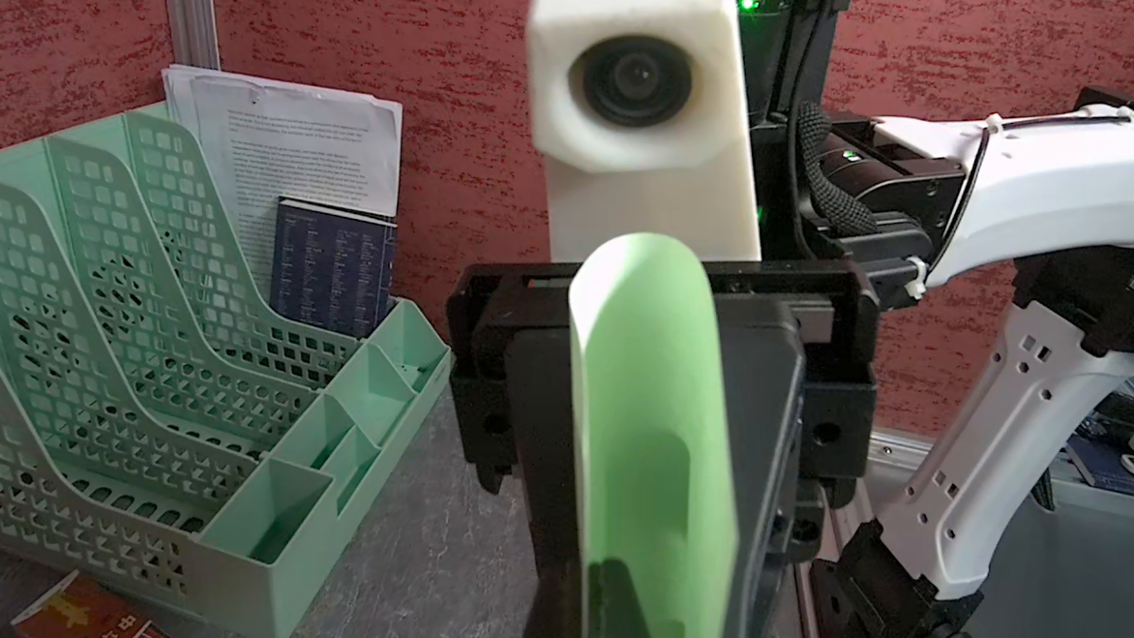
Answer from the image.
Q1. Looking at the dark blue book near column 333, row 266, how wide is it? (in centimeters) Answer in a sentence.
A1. The width across the dark blue book near column 333, row 266 works out to 12.9 cm.

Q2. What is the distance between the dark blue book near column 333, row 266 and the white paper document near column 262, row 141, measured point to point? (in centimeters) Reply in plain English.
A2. Straight-line distance, the dark blue book near column 333, row 266 to the white paper document near column 262, row 141: 14.6 cm.

